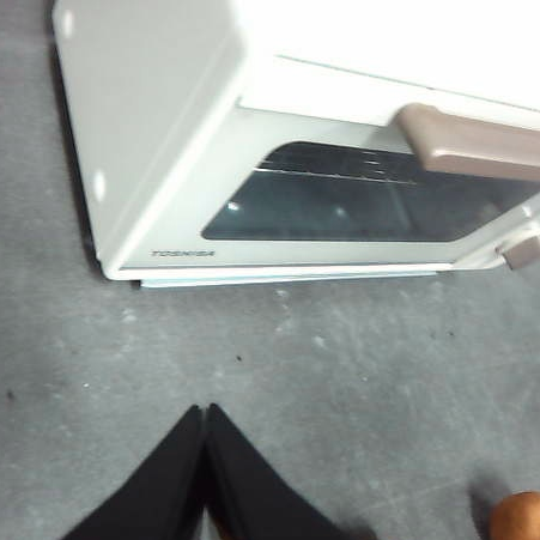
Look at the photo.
### side-to-side offset of the handle from fingertips
A. left by 9.9cm
B. right by 9.9cm
B

### In the direction the fingers point, how far is the handle ahead of the jaws?
A. 18.4cm
B. 7.8cm
C. 11.9cm
D. 5.0cm
C

### What's the gripper-frame vertical offset between the gripper's line and the handle?
A. up by 4.8cm
B. down by 4.8cm
A

